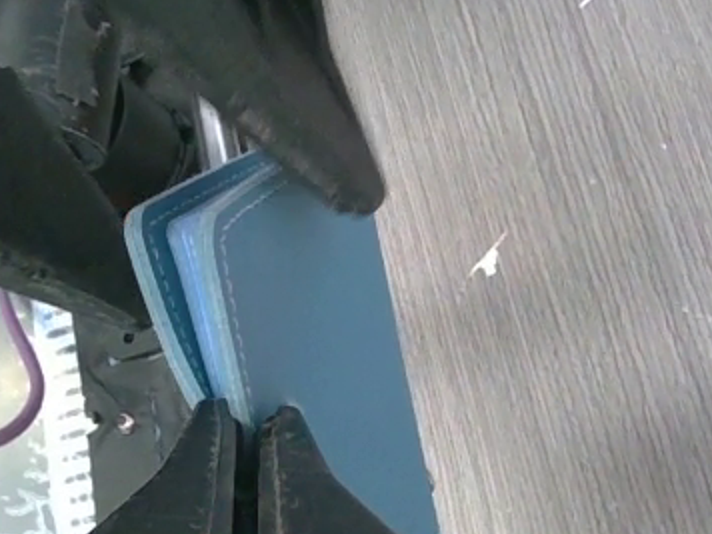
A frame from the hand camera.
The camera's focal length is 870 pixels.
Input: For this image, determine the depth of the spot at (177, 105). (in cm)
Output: ~43.0 cm
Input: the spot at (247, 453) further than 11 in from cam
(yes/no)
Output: no
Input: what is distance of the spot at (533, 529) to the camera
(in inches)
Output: ~13.6 in
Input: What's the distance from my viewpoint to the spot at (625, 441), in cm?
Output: ~34.3 cm
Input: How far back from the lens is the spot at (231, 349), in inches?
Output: ~5.2 in
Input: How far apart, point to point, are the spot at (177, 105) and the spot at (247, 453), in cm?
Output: ~33.3 cm
